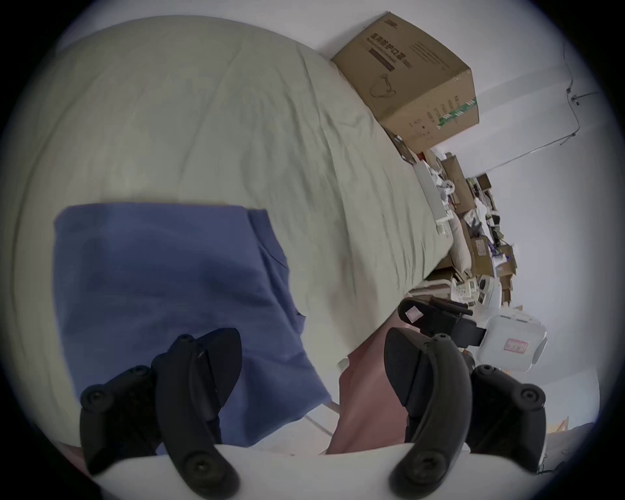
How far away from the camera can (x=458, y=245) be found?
3.112 feet

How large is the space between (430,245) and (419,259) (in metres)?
0.150

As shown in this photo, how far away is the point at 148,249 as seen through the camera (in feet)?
0.383

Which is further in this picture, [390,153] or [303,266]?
[390,153]

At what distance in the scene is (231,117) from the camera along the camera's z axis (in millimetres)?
204

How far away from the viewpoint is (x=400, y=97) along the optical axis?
0.529 meters

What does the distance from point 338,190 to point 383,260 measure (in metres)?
0.153

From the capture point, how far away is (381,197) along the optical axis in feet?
1.279

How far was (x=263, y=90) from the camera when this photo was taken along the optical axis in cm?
25.6

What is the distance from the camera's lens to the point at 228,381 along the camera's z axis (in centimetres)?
7.7

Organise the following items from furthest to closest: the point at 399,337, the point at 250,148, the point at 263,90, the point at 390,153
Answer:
the point at 390,153, the point at 263,90, the point at 250,148, the point at 399,337

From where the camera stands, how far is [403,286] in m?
0.361

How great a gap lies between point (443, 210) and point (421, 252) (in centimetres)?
36.1

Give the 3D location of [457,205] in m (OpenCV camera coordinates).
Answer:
(1.269, -0.398, 1.268)

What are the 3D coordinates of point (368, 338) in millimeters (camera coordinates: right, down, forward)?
(93, 146, 278)

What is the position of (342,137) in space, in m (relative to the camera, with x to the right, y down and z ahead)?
(0.067, -0.256, 0.365)

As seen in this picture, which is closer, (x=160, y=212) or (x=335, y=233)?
(x=160, y=212)

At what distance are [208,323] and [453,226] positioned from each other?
130.3 centimetres

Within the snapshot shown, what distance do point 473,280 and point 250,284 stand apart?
1.049 meters

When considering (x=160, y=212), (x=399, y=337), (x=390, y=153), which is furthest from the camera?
(x=390, y=153)

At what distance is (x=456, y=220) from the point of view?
97.5 cm

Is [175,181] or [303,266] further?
[303,266]

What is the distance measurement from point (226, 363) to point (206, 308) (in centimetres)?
7.3
